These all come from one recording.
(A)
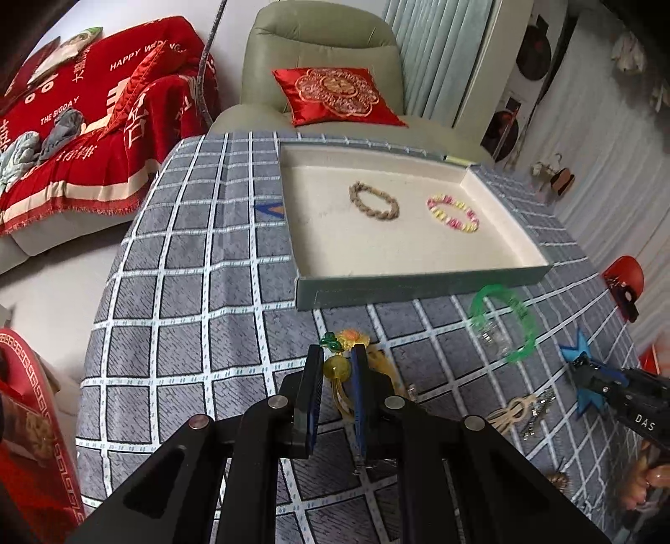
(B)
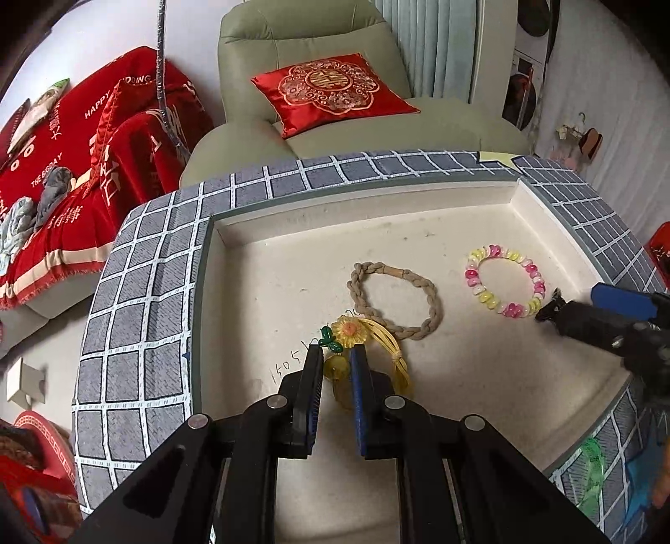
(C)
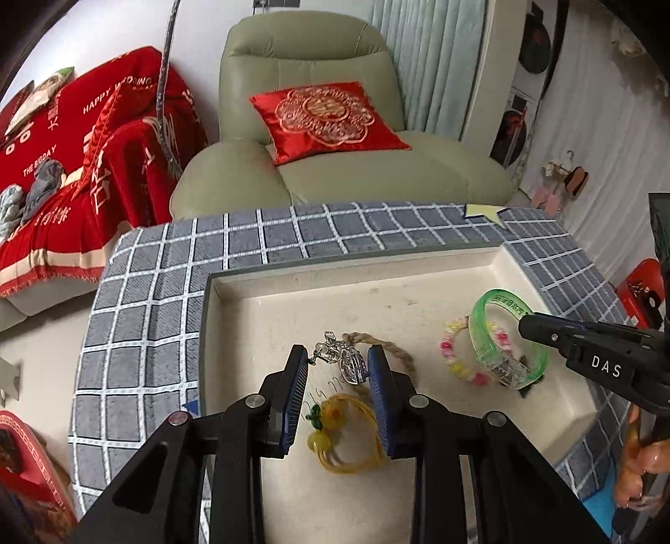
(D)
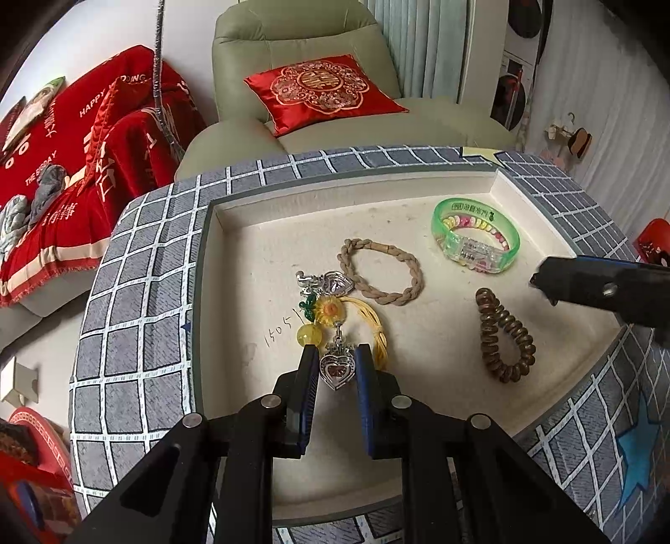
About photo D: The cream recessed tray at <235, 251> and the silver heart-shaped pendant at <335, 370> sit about 12.1cm from each other.
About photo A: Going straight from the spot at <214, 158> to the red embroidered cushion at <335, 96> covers 66.0cm.
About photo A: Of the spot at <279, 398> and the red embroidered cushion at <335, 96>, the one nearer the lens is the spot at <279, 398>.
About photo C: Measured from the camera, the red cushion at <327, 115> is 64.9cm away.
